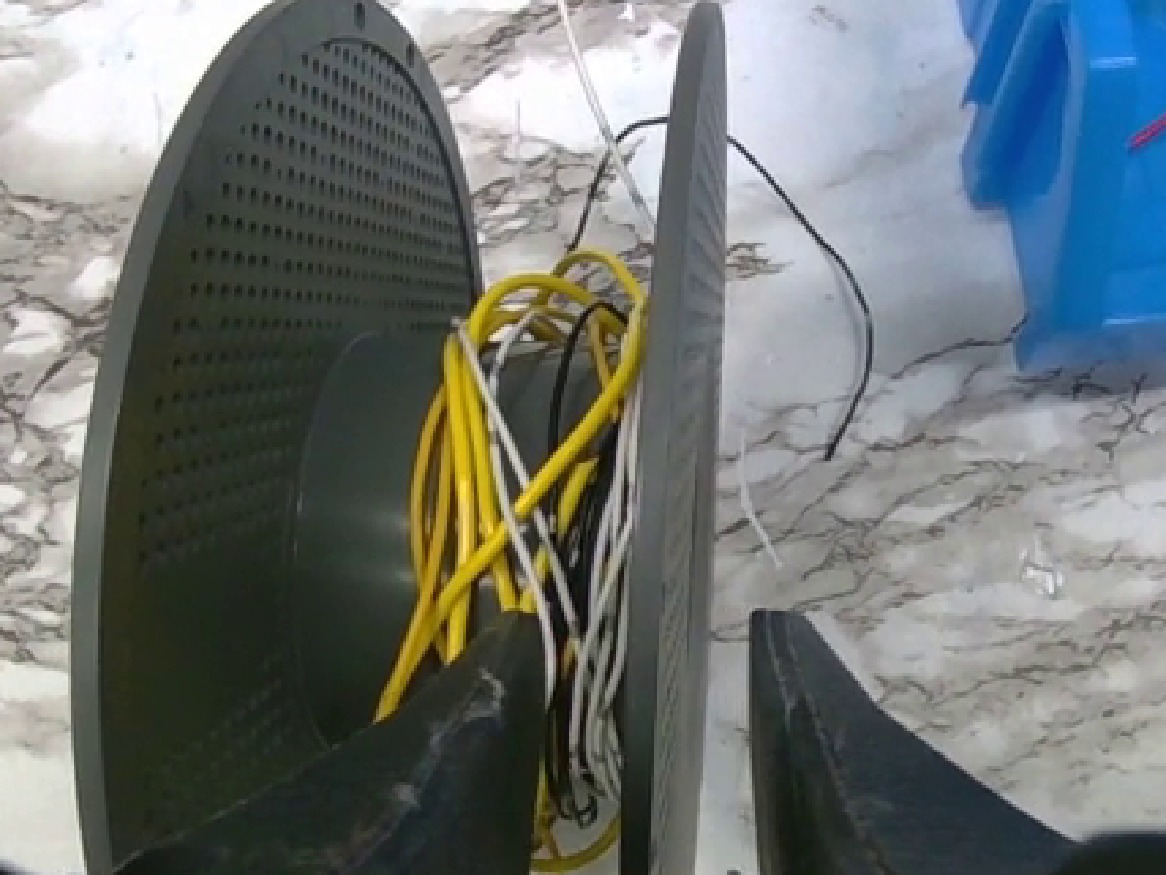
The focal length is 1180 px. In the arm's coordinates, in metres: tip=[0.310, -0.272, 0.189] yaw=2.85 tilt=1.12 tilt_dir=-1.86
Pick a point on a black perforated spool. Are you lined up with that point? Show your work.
Black perforated spool: at (303, 241)
Where the gripper would land if lowered vertically: (682, 719)
Gap right in the image ≈ -0.055 m
Gap up in the image ≈ 0.065 m
Image right, in the arm's axes = (cos(yaw), sin(yaw)) = (cos(2.85), sin(2.85)) = (-0.958, 0.287)
Image up, in the arm's axes = (-sin(yaw), cos(yaw)) = (-0.287, -0.958)
Move = gap right × image right + gap up × image up = -0.055 × (-0.958, 0.287) + 0.065 × (-0.287, -0.958) = (0.034, -0.078) m
Goal = tip + move = (0.310, -0.272) + (0.034, -0.078) = (0.344, -0.350) m
Length of the move = √(0.034² + (-0.078)²) = 0.085 m
Lined up (within 0.02 m)? 0.085 ≥ 0.02, so no
